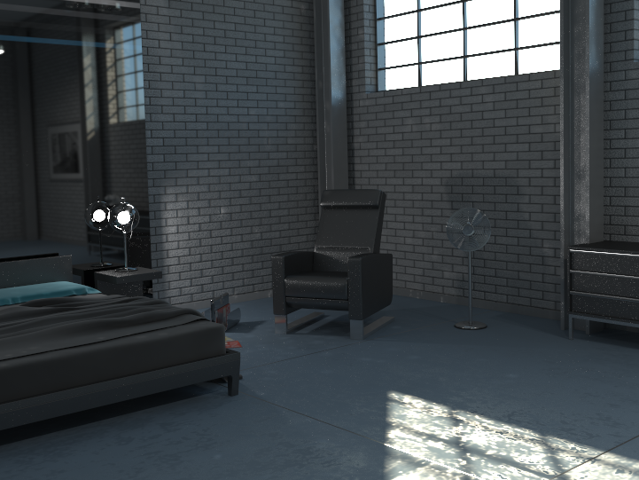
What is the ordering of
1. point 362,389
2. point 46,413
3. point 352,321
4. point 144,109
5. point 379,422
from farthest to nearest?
point 144,109, point 352,321, point 362,389, point 379,422, point 46,413

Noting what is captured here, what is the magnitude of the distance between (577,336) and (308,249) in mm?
3122

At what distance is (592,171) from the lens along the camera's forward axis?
5827 millimetres

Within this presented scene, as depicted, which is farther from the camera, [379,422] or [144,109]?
[144,109]

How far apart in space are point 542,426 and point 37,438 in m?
2.54

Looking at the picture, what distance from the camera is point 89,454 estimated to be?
3728 millimetres

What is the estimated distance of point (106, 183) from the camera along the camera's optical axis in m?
6.48

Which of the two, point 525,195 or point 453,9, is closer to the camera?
point 525,195

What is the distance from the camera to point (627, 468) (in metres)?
3.43

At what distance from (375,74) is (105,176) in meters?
3.00

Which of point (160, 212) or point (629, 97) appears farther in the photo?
point (160, 212)

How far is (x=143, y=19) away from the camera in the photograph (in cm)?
677

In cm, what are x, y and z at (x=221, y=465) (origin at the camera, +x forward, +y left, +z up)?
(356, 44, -102)

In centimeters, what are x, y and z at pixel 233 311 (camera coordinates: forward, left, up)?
(643, 70, -59)

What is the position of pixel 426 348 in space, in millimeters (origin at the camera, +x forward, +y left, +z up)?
(5627, -761, -768)

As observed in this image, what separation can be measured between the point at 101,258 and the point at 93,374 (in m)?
2.61

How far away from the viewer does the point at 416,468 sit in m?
3.49

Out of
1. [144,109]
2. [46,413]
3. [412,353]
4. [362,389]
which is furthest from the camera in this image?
[144,109]

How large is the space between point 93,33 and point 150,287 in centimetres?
218

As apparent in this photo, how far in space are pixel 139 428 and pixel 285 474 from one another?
3.32ft

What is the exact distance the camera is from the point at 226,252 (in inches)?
295

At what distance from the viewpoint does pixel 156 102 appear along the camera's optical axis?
6.90m

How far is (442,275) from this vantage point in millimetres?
7338
